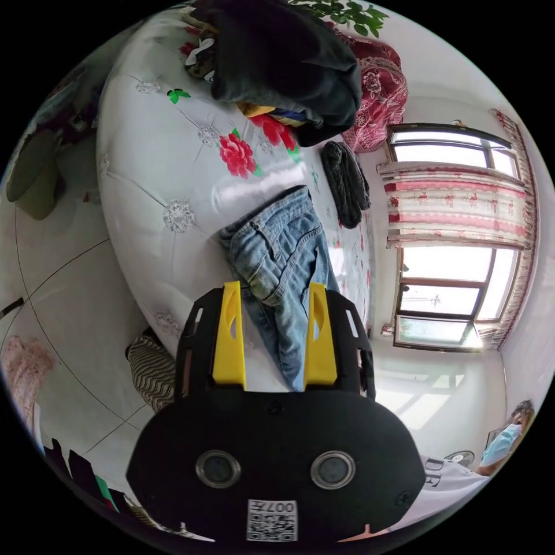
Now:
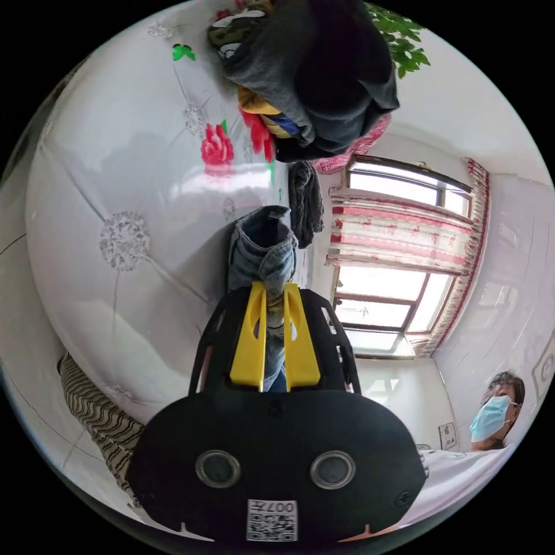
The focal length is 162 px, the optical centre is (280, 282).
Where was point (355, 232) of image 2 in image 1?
[413, 208]
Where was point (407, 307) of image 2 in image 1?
[477, 290]
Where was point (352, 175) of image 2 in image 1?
[396, 148]
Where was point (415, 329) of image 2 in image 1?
[485, 317]
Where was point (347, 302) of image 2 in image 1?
[415, 287]
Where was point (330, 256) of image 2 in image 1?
[390, 238]
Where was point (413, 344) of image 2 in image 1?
[482, 334]
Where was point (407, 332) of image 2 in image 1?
[476, 321]
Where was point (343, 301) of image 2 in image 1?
[410, 287]
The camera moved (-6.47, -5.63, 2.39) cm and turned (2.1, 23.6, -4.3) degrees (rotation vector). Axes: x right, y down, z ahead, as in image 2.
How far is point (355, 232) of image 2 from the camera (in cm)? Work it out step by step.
Same point in image 1: (413, 208)
Lens distortion: too large to triangulate
Depth ≈ 201.5 cm
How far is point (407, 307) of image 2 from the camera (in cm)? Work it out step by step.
Same point in image 1: (477, 290)
Lens distortion: too large to triangulate
Depth ≈ 254.7 cm
